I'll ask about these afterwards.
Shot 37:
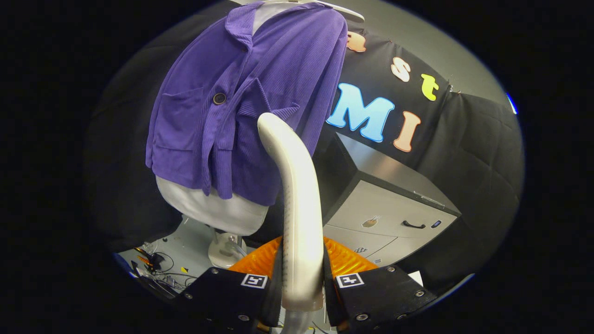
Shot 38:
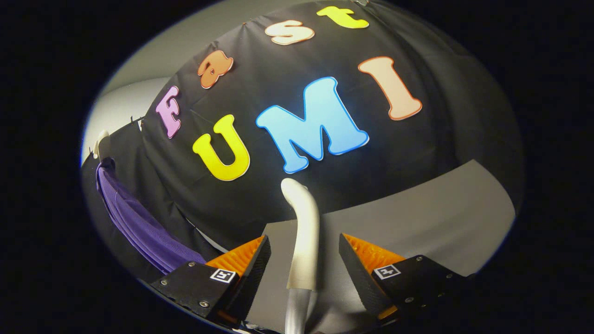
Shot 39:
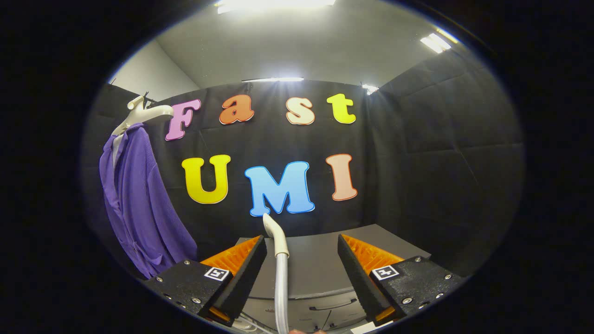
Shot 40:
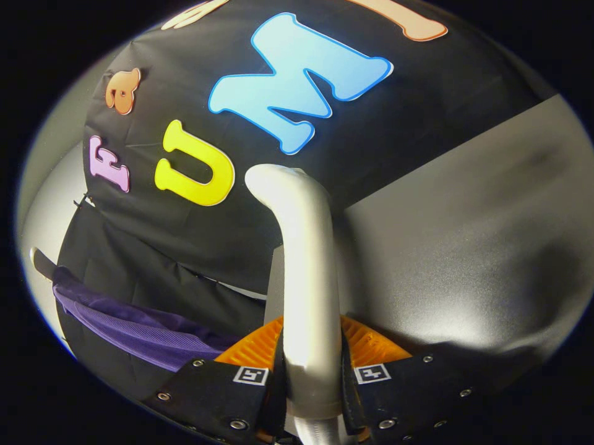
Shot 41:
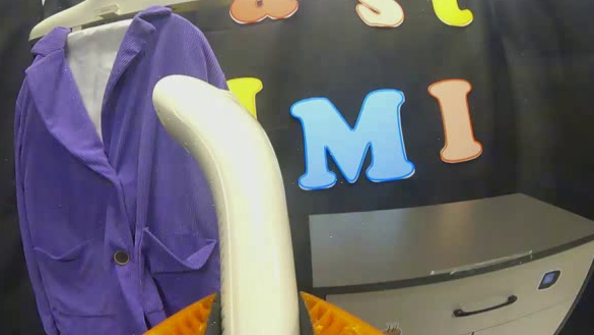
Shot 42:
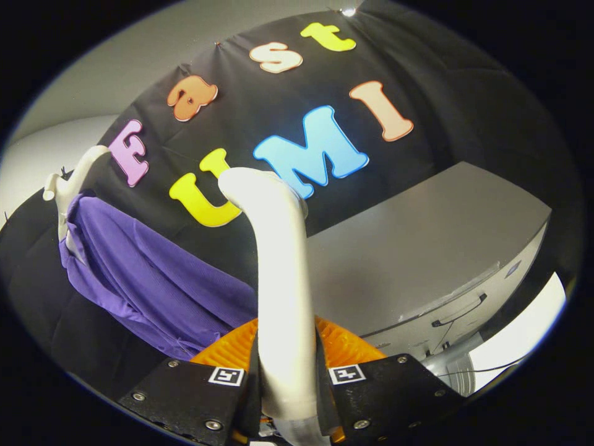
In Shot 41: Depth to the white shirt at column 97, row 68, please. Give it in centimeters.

Roughly 40.0 centimetres

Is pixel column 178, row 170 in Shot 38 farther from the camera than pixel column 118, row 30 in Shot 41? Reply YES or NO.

YES

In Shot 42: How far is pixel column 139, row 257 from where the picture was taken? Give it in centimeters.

Roughly 23.3 centimetres

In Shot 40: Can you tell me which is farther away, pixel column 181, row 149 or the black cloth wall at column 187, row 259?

The black cloth wall at column 187, row 259

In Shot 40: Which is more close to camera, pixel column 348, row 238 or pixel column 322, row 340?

Pixel column 322, row 340

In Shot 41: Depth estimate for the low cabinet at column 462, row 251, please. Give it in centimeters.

Roughly 43.4 centimetres

